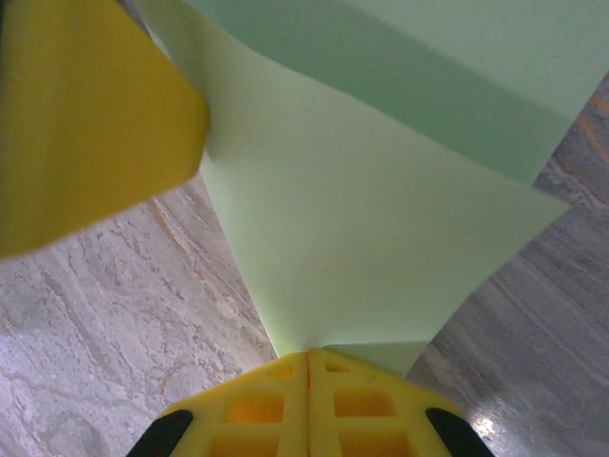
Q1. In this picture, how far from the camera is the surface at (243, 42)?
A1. Looks like 8.1 cm.

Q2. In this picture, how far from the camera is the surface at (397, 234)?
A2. Looks like 7.8 cm.

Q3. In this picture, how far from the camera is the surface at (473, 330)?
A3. Looks like 7.8 cm.

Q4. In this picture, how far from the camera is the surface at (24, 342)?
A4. Looks like 14.1 cm.

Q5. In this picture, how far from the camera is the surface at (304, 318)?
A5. Looks like 9.2 cm.

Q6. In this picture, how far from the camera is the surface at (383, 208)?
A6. Looks like 7.8 cm.

